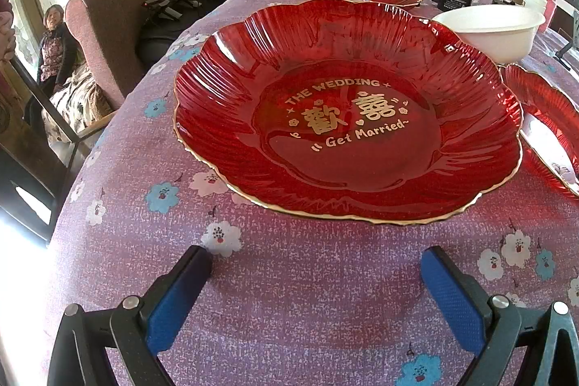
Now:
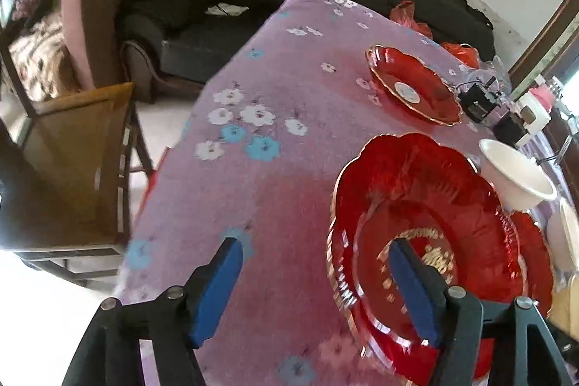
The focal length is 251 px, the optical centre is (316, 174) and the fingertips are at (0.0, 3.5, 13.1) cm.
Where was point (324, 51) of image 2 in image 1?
out of view
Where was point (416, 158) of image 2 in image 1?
[330, 20]
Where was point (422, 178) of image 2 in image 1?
[347, 38]
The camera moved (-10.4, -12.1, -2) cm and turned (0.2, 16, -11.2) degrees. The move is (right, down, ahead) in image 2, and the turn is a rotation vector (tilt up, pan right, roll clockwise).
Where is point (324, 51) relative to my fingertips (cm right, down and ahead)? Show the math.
Same point in image 1: out of view, so can't triangulate
Estimated depth ≈ 30.7 cm
Right of the camera ≈ 1.1 cm
Down from the camera ≈ -16.5 cm
Offset = (right, down, depth) - fingertips = (1.1, -16.5, 30.7) - (0.0, 3.5, 13.1) = (1.1, -20.0, 17.6) cm
Is that point where the fingertips would close? no
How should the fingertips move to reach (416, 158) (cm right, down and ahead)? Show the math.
Same point in image 1: (330, 20)
Lens distortion: too large to triangulate
Estimated depth ≈ 20.6 cm
Right of the camera ≈ 8.7 cm
Down from the camera ≈ -1.4 cm
Offset = (right, down, depth) - fingertips = (8.7, -1.4, 20.6) - (0.0, 3.5, 13.1) = (8.7, -4.9, 7.5) cm
Is that point where the fingertips would close? no
